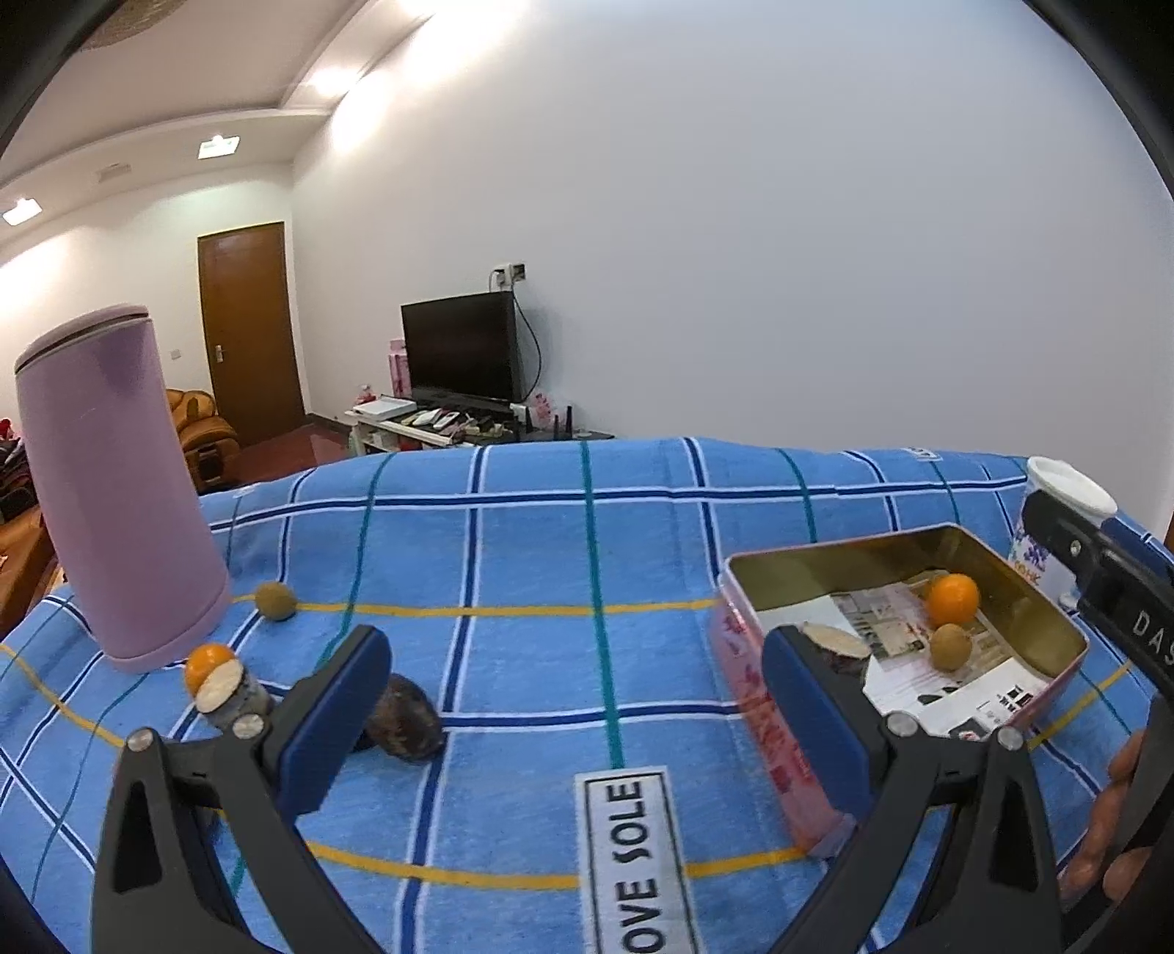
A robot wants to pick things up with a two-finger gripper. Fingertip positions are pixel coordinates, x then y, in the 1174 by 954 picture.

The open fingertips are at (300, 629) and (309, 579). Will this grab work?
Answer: No

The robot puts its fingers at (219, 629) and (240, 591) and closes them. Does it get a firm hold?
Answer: No

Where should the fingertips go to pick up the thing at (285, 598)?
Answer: [[236, 621], [321, 594]]

